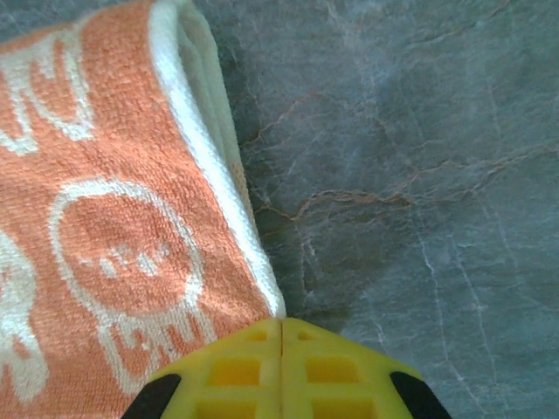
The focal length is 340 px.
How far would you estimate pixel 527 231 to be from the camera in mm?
82

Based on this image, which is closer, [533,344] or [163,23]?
[163,23]

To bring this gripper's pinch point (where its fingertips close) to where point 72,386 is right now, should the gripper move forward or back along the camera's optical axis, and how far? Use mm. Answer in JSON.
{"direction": "forward", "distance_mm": 18}

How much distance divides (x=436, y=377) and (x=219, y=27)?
0.114m

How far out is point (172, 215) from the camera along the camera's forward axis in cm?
8.7

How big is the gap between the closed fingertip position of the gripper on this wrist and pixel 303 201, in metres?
0.037

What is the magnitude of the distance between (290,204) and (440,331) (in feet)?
0.178

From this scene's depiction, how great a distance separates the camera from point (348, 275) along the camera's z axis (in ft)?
0.315

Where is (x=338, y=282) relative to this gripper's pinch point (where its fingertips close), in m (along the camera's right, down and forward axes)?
(0.015, -0.014, 0.004)

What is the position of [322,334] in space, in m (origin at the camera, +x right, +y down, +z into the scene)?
(0.009, 0.030, 0.080)

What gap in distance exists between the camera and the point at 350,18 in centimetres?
8.1

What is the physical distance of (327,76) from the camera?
0.279ft

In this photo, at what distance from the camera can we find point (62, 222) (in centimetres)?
9.6

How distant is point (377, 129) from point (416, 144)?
1.0 centimetres

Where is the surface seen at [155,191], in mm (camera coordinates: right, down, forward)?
(-32, -4, 86)

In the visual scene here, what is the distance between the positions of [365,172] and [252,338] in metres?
0.049

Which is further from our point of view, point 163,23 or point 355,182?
point 355,182

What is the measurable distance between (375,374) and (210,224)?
5.0cm

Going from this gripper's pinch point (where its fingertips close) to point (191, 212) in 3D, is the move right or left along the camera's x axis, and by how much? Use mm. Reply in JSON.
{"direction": "left", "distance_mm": 23}

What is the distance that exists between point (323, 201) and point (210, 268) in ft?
0.115

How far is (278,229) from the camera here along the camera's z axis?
0.321 feet

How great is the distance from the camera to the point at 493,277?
87mm

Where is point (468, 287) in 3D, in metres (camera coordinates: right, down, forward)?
(0.049, 0.021, 0.089)

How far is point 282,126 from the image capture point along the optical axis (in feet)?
0.297
